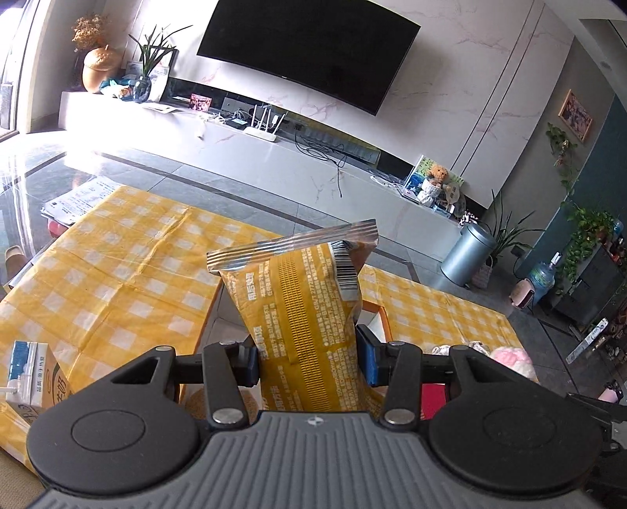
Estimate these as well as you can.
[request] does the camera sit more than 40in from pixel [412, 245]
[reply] yes
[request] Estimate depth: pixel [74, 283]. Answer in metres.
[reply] 0.311m from the camera.
